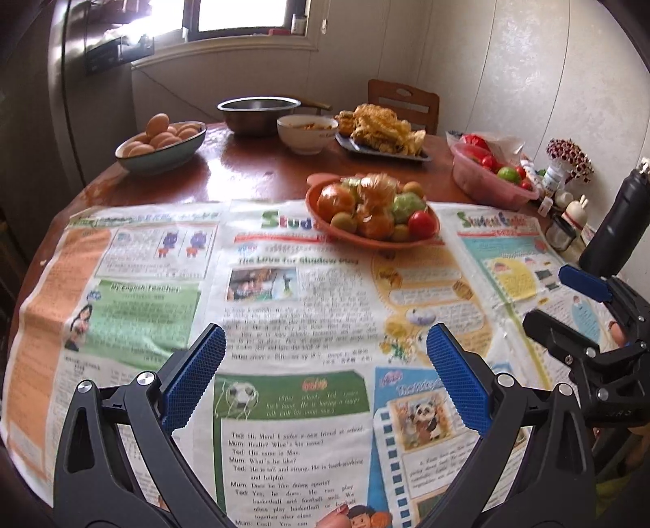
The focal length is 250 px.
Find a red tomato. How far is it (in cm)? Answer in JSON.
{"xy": [421, 223], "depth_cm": 24.4}
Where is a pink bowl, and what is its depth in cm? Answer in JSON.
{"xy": [483, 187], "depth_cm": 36.0}
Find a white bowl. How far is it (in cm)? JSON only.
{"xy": [306, 132], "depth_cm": 37.8}
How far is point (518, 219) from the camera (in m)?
0.35
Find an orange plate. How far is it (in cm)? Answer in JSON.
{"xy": [367, 243], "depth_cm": 23.2}
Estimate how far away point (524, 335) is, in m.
0.20
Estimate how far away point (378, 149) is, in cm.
48.8
